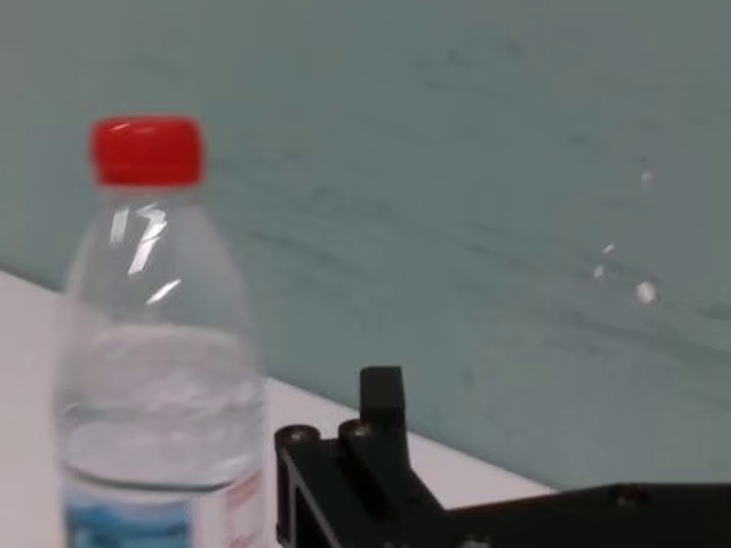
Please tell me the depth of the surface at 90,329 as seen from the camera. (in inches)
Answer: roughly 11.1in
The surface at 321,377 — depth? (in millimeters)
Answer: roughly 675mm
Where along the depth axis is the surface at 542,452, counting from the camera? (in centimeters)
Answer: roughly 56.1cm
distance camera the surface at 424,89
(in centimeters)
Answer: roughly 56.3cm
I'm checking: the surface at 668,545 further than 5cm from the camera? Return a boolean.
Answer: true
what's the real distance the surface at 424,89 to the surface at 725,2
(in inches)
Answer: roughly 6.9in
